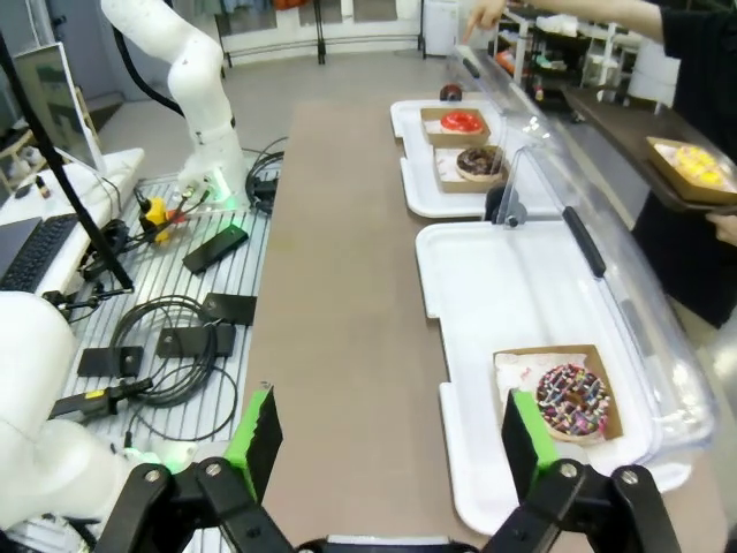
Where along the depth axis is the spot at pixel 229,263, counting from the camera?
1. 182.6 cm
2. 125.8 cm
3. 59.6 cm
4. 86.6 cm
4
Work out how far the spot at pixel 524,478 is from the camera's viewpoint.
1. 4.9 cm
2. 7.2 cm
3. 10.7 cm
3
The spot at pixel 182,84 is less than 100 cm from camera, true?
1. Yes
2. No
1
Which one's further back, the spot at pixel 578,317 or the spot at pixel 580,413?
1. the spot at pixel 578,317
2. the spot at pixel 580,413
1
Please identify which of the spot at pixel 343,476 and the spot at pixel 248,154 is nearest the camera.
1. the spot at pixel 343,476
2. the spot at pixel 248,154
1
